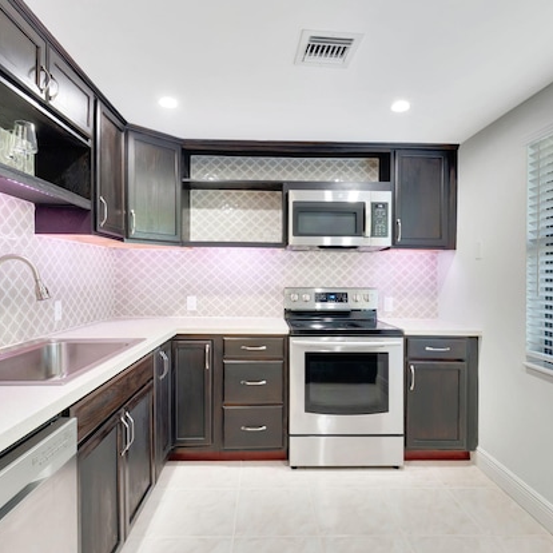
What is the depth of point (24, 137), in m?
1.476
